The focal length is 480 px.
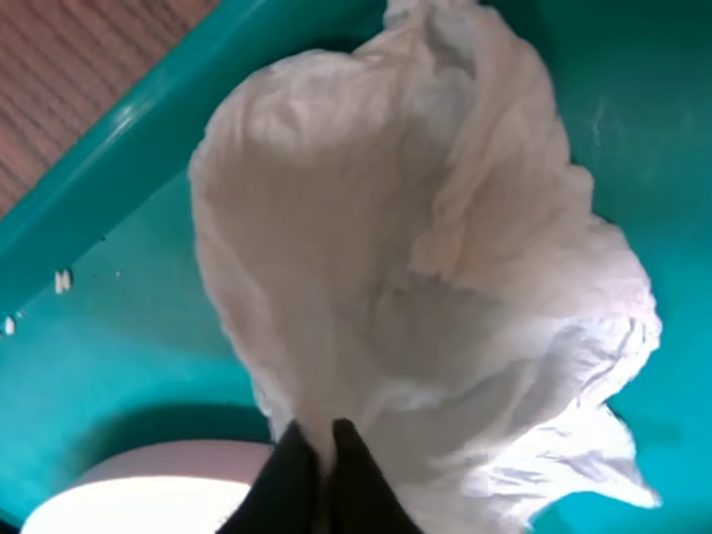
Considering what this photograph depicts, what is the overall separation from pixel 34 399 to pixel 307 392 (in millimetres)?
111

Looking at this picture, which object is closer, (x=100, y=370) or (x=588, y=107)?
(x=588, y=107)

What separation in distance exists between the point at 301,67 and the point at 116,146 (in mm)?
42

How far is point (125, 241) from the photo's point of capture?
113mm

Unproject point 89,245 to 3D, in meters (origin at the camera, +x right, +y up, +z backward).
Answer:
(-0.066, 0.005, -0.114)

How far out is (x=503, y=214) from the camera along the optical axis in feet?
0.31

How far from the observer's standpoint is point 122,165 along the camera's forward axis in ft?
0.33

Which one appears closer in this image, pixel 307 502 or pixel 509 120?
pixel 307 502

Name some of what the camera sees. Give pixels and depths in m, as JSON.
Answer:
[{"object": "tray floor", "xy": [693, 163], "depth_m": 0.090}, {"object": "napkin", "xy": [411, 267], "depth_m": 0.100}]

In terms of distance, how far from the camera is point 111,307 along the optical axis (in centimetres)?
12.5

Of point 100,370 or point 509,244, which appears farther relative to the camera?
point 100,370

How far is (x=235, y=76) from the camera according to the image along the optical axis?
9.2 centimetres

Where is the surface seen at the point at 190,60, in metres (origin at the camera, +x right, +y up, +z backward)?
(-0.032, 0.040, -0.090)

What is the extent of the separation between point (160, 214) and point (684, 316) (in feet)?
0.38

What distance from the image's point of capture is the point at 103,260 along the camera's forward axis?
117 millimetres

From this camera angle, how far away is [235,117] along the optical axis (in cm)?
8.8

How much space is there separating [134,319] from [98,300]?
0.01 metres

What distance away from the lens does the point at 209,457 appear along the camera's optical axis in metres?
0.13
